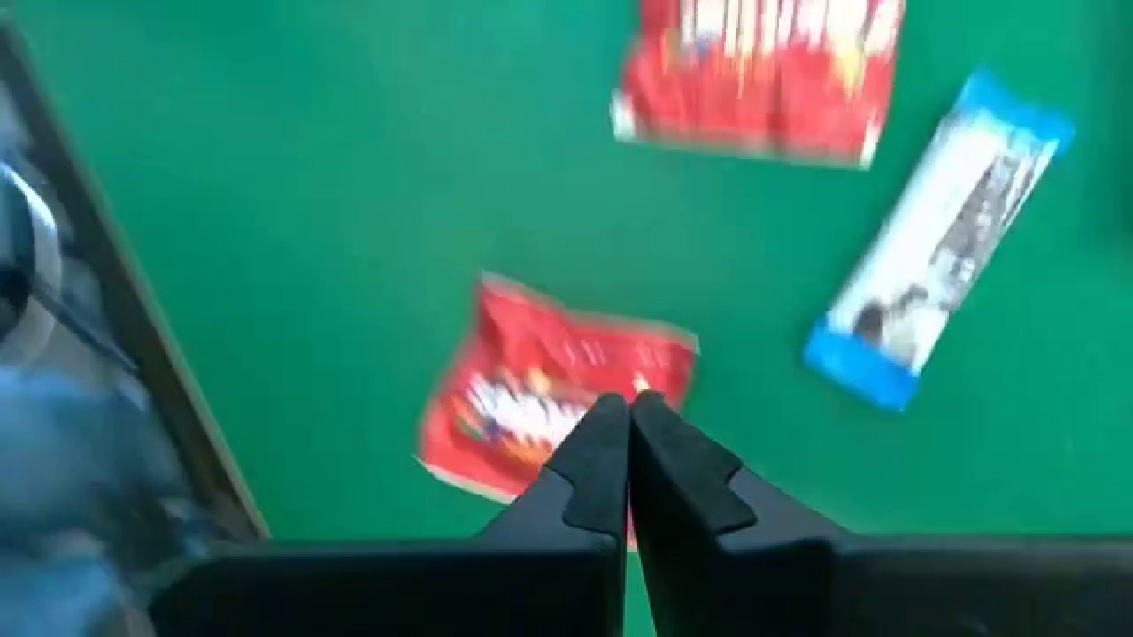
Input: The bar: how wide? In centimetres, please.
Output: 3.1 cm
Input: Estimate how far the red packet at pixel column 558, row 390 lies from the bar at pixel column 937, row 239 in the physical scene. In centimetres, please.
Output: 12.5 cm
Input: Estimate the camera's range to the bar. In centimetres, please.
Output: 17.2 cm
